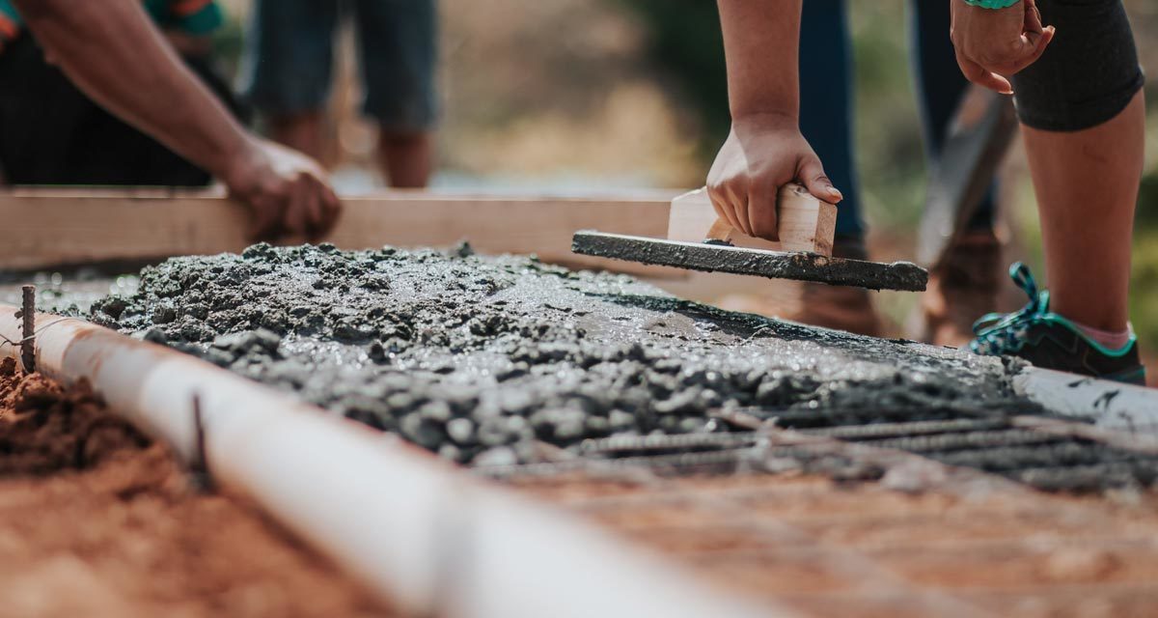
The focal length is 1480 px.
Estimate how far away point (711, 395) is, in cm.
142.7
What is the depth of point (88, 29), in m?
2.143
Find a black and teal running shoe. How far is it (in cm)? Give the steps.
Location: (1053, 339)
Opposite edges: (985, 316), (1145, 376)
Apparent size = sqrt((1145 - 985)^2 + (376 - 316)^2) = 171 px
Actual size: about 21.0 cm
Distance = focal length * actual size / apparent size = 1480 * 21.0 / 171 = 181.8 cm
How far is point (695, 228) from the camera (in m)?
1.852
